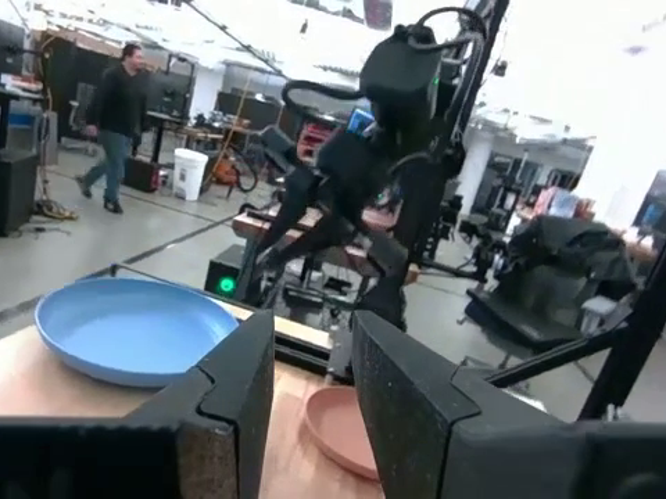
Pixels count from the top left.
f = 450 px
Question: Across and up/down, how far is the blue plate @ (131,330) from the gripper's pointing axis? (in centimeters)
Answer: left 15.8 / down 17.1

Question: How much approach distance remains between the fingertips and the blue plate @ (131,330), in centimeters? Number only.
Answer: 29.9

